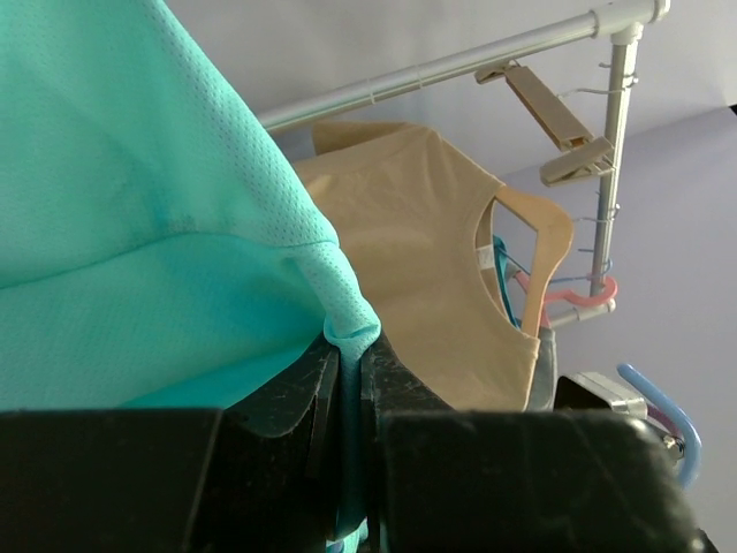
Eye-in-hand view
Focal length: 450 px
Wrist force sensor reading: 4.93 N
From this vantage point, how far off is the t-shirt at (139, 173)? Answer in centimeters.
14.6 centimetres.
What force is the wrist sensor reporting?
The wrist sensor is reporting 4.93 N.
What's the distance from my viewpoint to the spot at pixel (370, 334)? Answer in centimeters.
11.6 centimetres.
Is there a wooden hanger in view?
Yes, there is.
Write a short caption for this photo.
A gripper pinches turquoise fabric in front of a clothes rack.
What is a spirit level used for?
A spirit level is used to check whether a surface is perfectly horizontal or vertical.
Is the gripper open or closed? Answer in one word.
Closed
